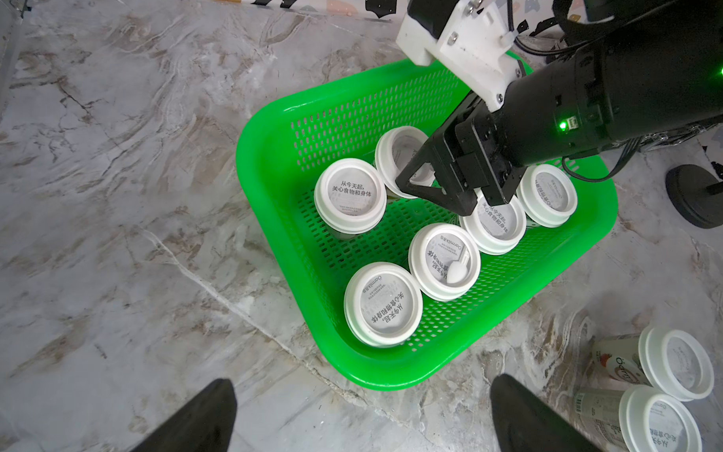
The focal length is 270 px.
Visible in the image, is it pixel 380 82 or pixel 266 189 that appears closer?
pixel 266 189

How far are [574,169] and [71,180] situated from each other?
57.9 centimetres

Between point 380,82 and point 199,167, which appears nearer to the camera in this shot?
point 380,82

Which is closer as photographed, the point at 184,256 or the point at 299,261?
the point at 299,261

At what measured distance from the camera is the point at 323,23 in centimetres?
44.5

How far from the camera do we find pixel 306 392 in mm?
265

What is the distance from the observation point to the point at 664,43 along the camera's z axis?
0.126m

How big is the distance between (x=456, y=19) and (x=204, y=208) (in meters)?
0.295

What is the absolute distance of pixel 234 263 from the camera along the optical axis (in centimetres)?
29.4

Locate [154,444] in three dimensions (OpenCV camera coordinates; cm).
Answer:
(-5.1, 5.0, 6.3)

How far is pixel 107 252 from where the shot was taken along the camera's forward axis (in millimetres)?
275

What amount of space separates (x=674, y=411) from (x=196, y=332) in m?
0.483

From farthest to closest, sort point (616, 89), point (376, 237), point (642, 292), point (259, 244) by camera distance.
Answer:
1. point (642, 292)
2. point (376, 237)
3. point (259, 244)
4. point (616, 89)

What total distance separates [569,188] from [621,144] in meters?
0.183

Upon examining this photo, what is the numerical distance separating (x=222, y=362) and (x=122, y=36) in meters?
0.418

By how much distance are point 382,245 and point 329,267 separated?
7.1 centimetres

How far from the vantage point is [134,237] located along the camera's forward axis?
28.5 cm

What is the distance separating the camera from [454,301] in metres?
0.272

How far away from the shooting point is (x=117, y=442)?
0.742ft

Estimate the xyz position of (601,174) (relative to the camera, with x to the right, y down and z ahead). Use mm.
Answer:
(281, -55, 312)

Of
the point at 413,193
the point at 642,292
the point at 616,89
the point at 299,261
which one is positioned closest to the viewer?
the point at 616,89

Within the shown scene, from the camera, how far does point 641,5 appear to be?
122mm

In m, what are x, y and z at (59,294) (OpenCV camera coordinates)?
(-0.293, 0.063, 0.255)
